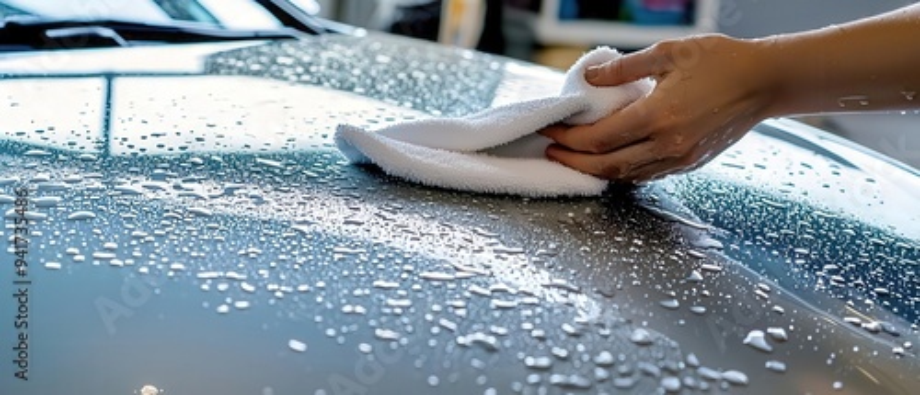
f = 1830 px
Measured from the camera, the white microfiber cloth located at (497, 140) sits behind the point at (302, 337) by 0.28 m.
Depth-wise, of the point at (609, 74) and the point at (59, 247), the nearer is the point at (59, 247).
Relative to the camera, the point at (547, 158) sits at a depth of 1.27 m.
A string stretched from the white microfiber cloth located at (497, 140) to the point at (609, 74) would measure 0.09 m.
